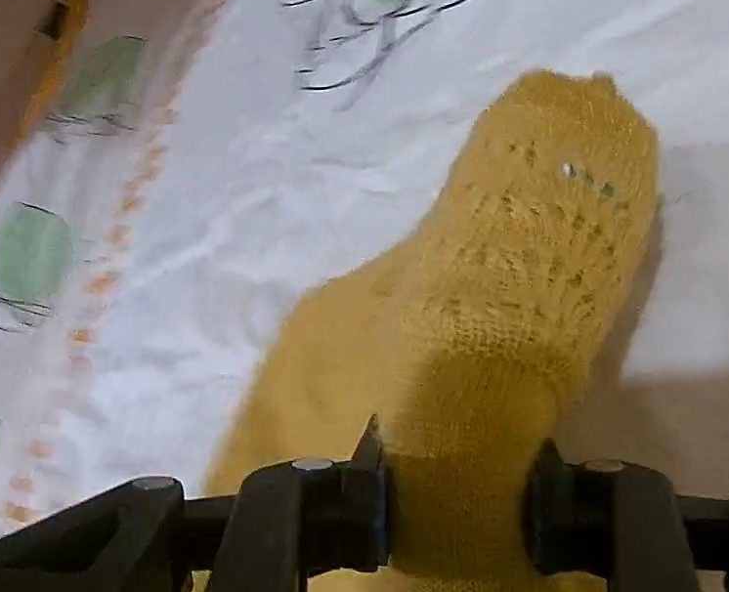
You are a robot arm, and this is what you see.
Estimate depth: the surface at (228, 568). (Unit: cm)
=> 7.3 centimeters
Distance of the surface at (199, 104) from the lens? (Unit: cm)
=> 68.5 centimeters
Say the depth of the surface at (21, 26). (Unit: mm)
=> 1199 millimeters
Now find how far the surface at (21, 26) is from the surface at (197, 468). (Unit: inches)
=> 45.4 inches
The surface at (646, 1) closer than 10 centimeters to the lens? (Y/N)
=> N
